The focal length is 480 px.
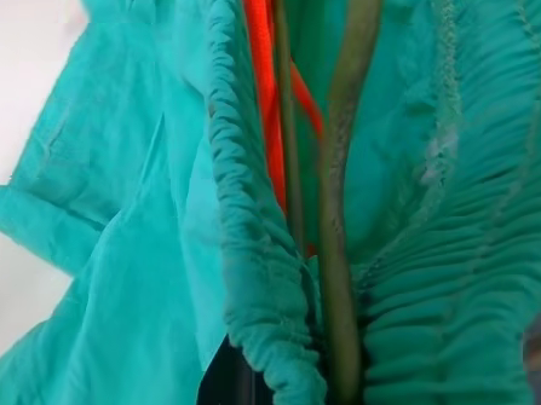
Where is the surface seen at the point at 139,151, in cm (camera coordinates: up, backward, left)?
(3.0, -28.2, 7.7)

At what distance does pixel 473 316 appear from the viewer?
6.3 centimetres

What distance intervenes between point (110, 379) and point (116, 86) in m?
0.186

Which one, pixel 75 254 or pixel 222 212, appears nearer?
pixel 222 212

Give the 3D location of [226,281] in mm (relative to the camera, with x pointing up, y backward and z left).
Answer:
(-11, -63, 6)

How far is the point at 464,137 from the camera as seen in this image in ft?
0.295

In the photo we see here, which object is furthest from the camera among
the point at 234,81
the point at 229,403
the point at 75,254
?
the point at 75,254

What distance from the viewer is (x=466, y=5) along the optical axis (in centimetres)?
9.8

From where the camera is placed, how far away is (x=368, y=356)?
2.57 inches

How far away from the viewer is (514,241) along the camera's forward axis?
0.227 ft

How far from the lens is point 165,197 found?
0.242 meters

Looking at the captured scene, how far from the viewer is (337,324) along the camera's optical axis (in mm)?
65

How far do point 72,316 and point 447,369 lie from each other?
8.24 inches

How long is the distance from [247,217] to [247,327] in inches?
0.61

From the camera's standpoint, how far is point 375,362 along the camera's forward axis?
64 millimetres

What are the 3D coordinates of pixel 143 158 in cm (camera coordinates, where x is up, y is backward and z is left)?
(2.5, -27.6, 7.4)

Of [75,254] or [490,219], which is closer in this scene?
[490,219]

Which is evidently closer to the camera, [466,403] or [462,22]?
[466,403]

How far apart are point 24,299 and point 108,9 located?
21.5 cm

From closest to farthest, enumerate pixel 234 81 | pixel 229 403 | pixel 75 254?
pixel 229 403 → pixel 234 81 → pixel 75 254

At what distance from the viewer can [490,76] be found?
0.299 feet

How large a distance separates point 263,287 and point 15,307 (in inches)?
11.27

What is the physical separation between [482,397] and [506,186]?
0.033 m
